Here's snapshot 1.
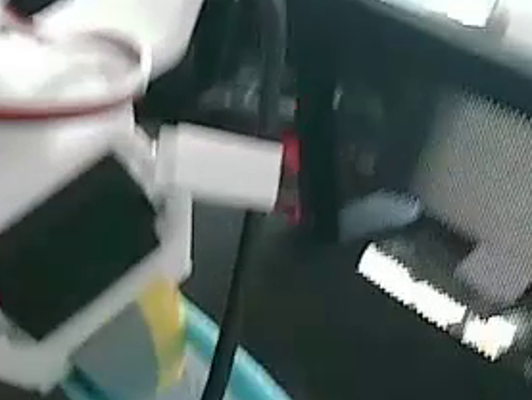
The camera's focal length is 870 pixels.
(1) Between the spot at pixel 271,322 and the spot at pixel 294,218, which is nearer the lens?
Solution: the spot at pixel 271,322
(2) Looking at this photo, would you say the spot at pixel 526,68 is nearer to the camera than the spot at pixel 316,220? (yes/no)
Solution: yes
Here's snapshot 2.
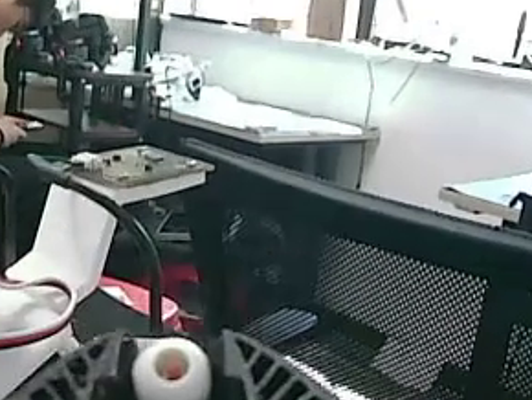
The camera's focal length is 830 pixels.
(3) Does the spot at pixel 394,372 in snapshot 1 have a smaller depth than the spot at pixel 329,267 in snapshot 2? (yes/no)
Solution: yes
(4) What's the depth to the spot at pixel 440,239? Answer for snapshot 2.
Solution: 58.9 cm
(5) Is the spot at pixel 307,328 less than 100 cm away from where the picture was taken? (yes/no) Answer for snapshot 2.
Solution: yes
